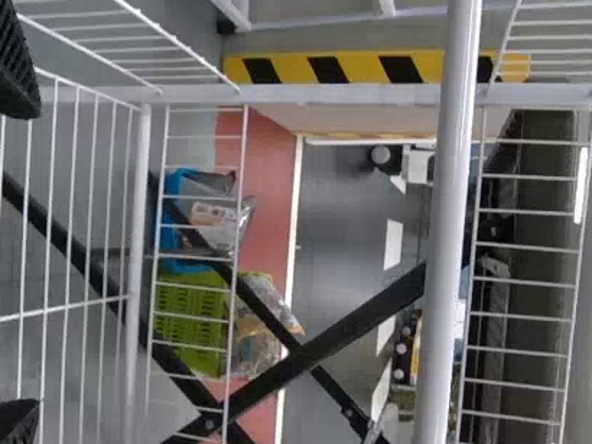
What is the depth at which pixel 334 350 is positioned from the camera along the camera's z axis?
63.5 cm

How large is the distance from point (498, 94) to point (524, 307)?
163 mm

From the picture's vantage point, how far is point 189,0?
146.6 cm

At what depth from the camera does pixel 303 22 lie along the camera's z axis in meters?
1.515

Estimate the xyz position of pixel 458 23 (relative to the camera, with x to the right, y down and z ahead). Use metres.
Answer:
(0.056, -0.069, 0.204)

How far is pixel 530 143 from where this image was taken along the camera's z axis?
437 mm

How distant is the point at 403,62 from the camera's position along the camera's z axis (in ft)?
4.870

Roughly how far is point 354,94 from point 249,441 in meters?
0.427

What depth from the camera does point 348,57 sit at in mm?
1518

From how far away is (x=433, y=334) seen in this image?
0.202 m

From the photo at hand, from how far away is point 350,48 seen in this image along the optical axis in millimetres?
1516

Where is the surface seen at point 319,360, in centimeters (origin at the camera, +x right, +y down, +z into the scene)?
(2.6, 15.6, 63.2)

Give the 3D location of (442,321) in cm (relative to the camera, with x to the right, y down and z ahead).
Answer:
(5.2, 3.5, 20.1)

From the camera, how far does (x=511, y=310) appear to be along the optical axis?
445 millimetres
